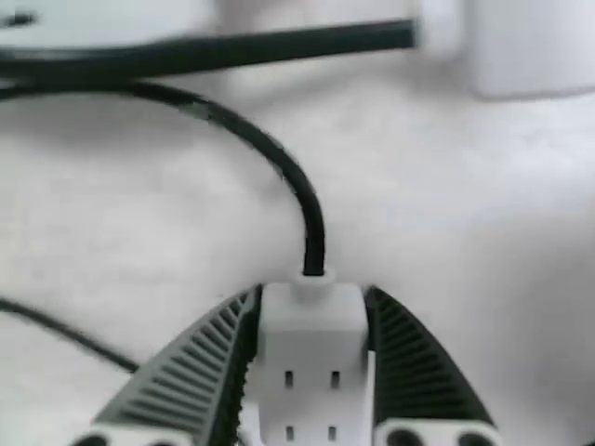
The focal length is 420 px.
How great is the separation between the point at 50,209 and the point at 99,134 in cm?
2.6

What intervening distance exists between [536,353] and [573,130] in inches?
2.91

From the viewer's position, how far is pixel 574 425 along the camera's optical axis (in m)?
0.153

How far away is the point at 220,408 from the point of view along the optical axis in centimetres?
8.4

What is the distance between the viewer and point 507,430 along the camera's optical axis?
0.153 m

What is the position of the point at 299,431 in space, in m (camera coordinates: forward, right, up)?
(0.117, 0.000, -0.058)

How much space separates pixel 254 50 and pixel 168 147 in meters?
0.037

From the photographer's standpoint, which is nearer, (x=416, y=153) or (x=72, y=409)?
(x=416, y=153)

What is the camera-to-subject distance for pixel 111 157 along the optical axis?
0.351 feet

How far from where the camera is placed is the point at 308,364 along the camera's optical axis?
0.109 m

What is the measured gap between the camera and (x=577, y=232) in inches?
4.66

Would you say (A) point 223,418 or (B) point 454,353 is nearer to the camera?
(A) point 223,418

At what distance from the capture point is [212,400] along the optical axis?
0.086 meters

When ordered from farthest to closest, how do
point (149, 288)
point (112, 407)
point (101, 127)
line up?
point (149, 288) > point (101, 127) > point (112, 407)

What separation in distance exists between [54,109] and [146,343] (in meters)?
0.073

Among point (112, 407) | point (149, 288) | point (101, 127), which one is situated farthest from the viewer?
point (149, 288)

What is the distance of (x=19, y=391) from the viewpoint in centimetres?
14.0

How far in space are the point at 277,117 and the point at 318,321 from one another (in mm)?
52

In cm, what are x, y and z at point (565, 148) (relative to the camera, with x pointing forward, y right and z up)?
(10.8, 6.8, 1.9)

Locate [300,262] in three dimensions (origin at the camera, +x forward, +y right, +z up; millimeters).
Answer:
(120, 0, -11)

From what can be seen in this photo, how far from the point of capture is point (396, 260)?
12.2 cm

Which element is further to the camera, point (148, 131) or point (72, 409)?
point (72, 409)
